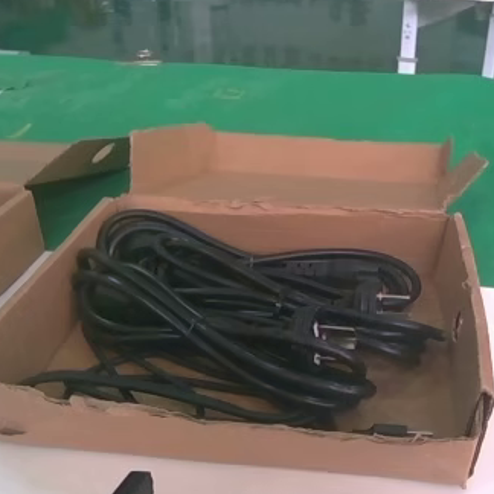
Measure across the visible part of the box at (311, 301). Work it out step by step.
Actual size ≈ 24.1 cm
Endpoints: (33, 276), (484, 317)
Size in pixels = √((484 − 33)² + (317 − 276)²) = 453 px
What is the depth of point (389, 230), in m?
0.41
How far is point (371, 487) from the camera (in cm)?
27.2
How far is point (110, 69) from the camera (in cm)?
89.0
